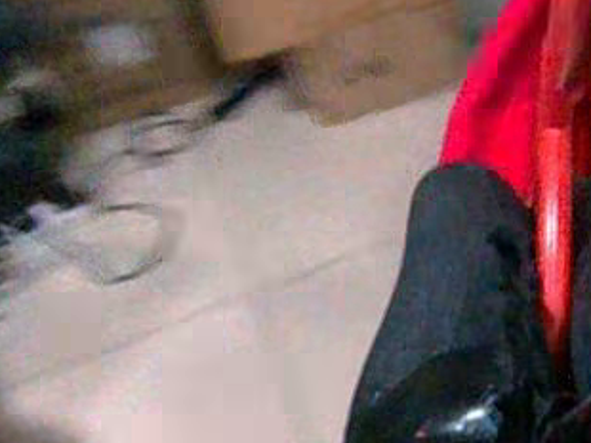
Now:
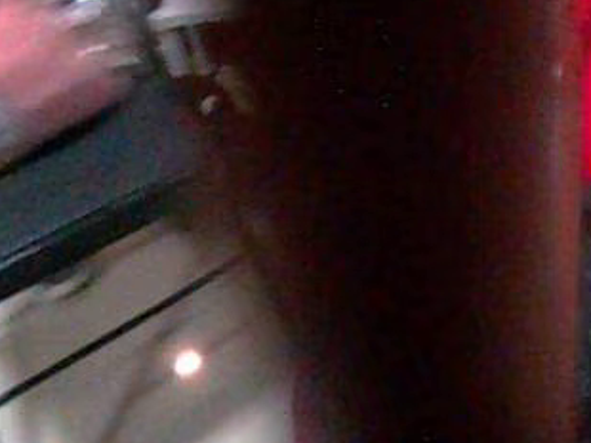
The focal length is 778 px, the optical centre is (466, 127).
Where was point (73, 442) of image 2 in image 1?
out of view
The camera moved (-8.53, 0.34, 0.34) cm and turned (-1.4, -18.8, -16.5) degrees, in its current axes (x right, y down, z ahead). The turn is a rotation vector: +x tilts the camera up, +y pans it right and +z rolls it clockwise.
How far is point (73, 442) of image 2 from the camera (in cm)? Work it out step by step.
Match in image 1: out of view, so can't triangulate
Depth ≈ 99.6 cm
